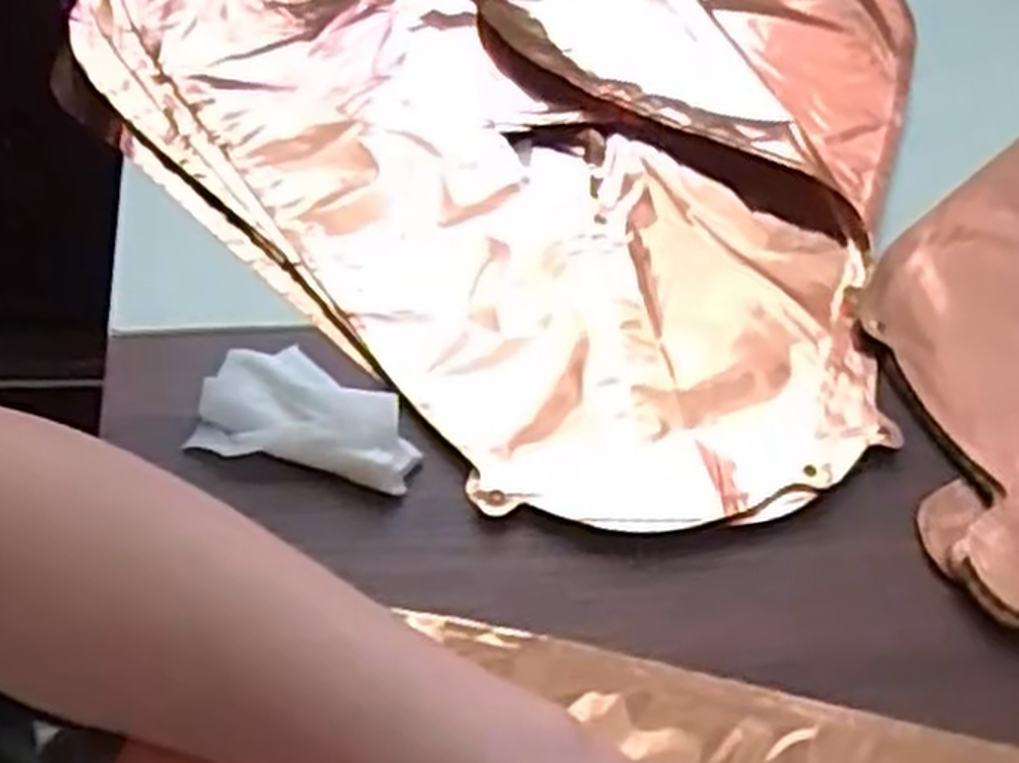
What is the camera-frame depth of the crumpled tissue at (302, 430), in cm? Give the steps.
Edge pixels: (198, 402), (422, 454)
Real size across the line of sight ≈ 8.2 cm
Apparent size = √((422 − 198)² + (454 − 402)²) = 230 px
Focal length ≈ 1150 px
Depth = focal length × real size ÷ apparent size = 1150 × 8.2 ÷ 230 = 41.0 cm
